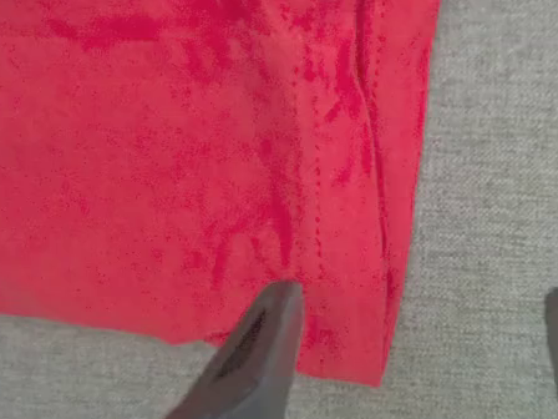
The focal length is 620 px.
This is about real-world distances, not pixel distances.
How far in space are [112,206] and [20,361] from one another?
0.05m

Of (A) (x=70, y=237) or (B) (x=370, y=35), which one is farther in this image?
(A) (x=70, y=237)

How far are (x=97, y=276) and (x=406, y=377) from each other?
0.08m

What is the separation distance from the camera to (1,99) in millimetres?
160

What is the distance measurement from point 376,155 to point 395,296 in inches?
1.23

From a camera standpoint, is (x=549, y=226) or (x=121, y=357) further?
(x=121, y=357)

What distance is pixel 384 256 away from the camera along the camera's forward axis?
13.1 cm

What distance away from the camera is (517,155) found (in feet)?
0.41

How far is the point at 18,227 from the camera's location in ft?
0.52

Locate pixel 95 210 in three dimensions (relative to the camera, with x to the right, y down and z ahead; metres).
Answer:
(-0.042, 0.000, 0.154)

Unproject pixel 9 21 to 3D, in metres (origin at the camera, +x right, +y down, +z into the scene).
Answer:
(-0.062, -0.044, 0.161)

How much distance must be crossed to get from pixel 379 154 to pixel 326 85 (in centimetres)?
1.8

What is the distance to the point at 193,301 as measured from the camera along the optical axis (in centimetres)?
14.5

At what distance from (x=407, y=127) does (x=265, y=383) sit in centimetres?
7.1

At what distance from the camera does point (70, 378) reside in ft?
0.53

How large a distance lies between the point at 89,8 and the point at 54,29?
0.01 m

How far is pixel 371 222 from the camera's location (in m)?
0.13

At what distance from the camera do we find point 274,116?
13.5 centimetres

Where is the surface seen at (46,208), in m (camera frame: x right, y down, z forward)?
(-0.053, 0.000, 0.157)

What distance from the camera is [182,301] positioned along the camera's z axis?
0.480 feet

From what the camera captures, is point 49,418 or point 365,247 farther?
point 49,418
